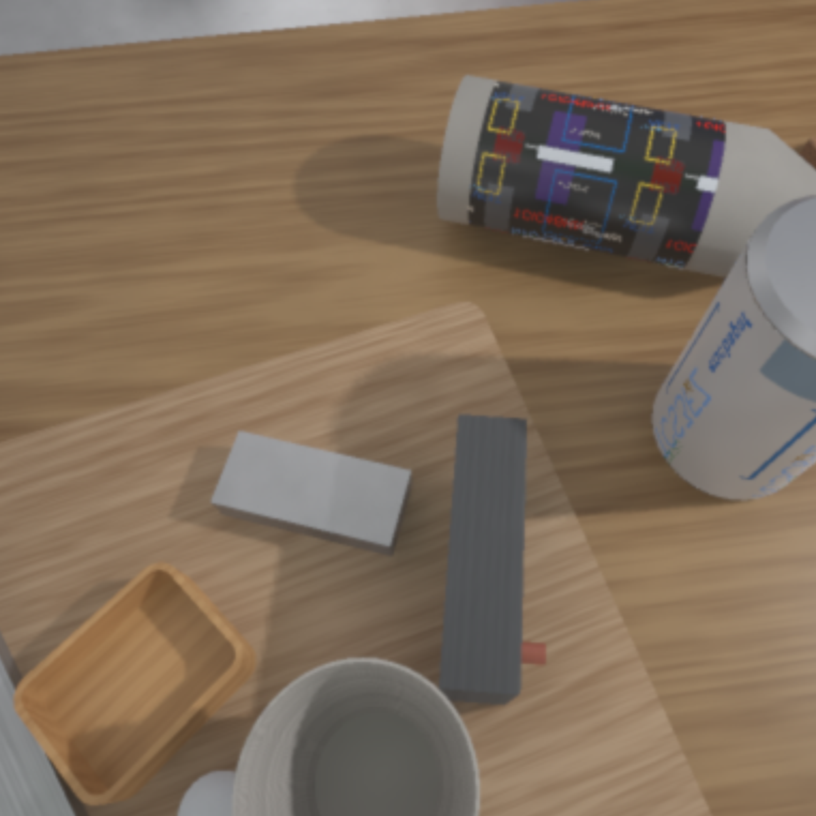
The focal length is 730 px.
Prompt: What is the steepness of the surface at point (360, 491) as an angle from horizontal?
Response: 0°

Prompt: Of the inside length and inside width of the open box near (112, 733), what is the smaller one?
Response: 4.9 centimeters

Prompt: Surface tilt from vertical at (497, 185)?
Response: 26°

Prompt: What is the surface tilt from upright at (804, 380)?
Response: 0°

